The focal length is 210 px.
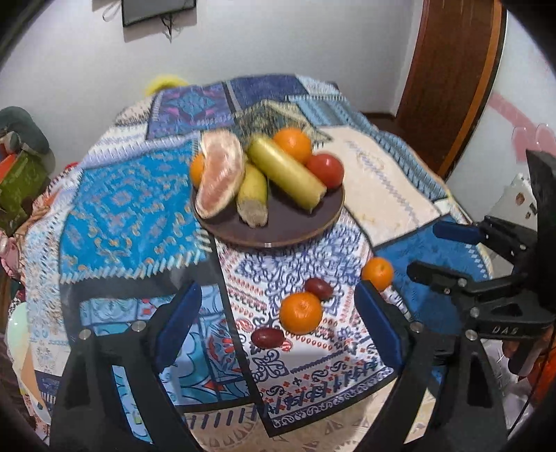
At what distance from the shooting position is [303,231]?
22.6cm

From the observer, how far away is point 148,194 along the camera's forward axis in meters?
0.261

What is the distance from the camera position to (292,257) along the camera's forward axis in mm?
224

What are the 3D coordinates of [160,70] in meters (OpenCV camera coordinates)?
(-0.666, -0.868, 0.830)

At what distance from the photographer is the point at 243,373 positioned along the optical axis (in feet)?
0.471

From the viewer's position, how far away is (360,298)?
10.3cm

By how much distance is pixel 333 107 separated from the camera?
1.580 feet

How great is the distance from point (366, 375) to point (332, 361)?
35mm

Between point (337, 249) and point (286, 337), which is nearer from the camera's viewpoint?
point (286, 337)

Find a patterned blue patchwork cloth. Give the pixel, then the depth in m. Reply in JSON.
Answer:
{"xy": [132, 209], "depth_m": 0.241}

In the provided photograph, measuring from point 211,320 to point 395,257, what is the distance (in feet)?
0.709

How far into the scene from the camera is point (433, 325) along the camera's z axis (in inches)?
6.78

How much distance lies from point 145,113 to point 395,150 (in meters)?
0.559

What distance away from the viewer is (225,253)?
0.216 metres

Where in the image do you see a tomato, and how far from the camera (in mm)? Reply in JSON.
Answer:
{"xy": [326, 170], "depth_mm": 244}

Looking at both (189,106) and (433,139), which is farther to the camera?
(433,139)

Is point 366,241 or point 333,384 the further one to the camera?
point 366,241

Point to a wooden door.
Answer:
(452,80)

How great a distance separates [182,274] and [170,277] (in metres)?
0.014

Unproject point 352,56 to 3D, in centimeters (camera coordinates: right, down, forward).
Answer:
(57.8, -131.0, 121.4)

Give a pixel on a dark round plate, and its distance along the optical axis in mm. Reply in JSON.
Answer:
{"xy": [278, 233], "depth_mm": 228}
